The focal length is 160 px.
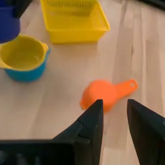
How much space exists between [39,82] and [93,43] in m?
0.179

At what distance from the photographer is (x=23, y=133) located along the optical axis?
29.3cm

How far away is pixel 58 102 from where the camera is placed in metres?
0.331

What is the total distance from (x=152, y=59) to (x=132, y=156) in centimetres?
27.6

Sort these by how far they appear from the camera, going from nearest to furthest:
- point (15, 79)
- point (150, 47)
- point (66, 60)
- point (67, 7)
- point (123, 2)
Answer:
point (15, 79) → point (66, 60) → point (67, 7) → point (150, 47) → point (123, 2)

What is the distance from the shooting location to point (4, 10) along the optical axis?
0.190 metres

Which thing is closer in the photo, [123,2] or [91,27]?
[91,27]

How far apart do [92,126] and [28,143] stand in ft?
0.112

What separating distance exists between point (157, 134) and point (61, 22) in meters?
0.420

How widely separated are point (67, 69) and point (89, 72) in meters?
0.054

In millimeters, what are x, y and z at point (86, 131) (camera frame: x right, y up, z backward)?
(2, -19, -61)

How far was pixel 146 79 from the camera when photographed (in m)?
0.401

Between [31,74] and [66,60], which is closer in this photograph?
[31,74]

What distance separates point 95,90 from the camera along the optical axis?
316 millimetres

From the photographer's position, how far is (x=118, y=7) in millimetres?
509

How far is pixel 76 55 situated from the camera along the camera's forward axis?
1.287ft

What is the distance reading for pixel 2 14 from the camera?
19.1 cm

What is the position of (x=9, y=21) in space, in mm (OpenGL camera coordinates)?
(-88, 75, -201)

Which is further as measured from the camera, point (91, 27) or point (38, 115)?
point (91, 27)

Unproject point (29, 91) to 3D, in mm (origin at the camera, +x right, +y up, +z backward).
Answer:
(-105, -17, -330)

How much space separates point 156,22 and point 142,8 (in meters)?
0.073

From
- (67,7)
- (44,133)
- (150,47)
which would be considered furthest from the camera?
(150,47)

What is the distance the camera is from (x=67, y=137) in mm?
58
